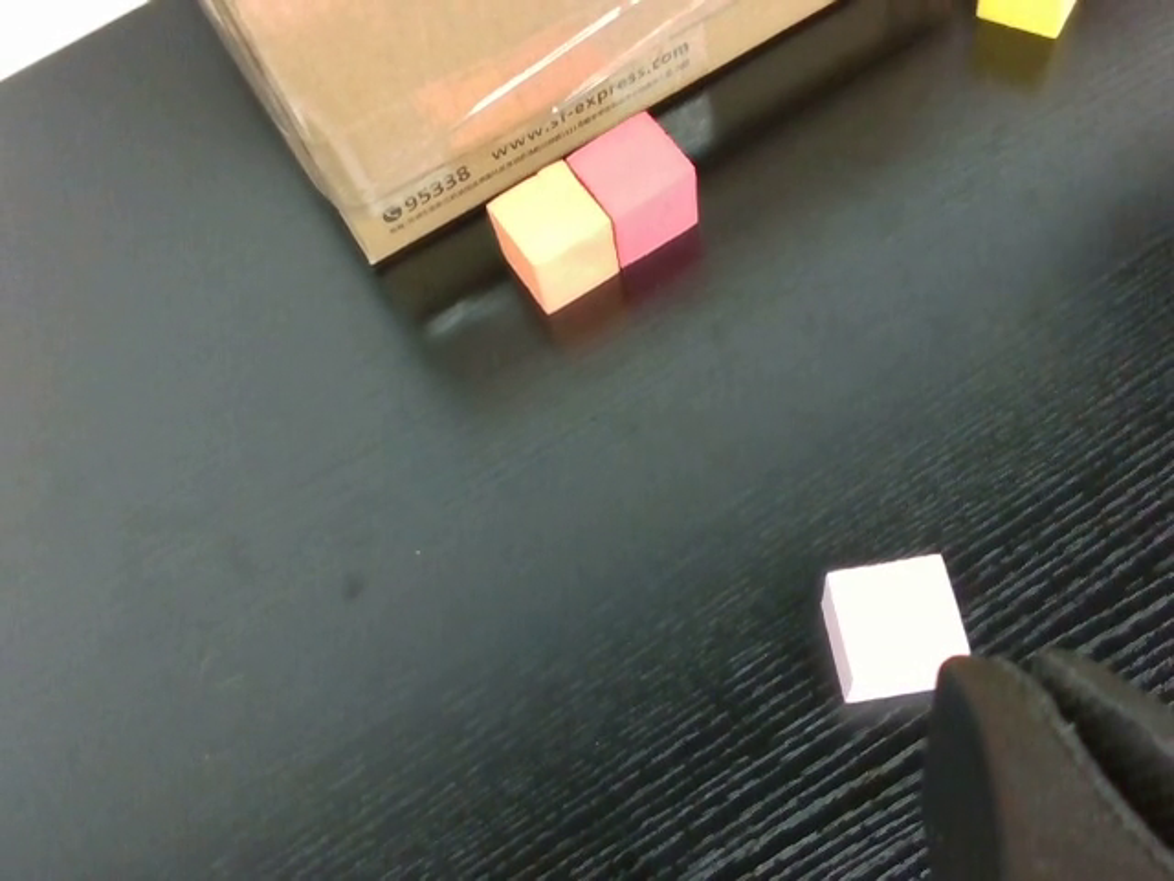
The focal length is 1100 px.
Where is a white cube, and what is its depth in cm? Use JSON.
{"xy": [894, 628], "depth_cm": 34.7}
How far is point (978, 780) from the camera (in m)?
0.095
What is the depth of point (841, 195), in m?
0.455
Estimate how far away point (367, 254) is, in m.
0.461
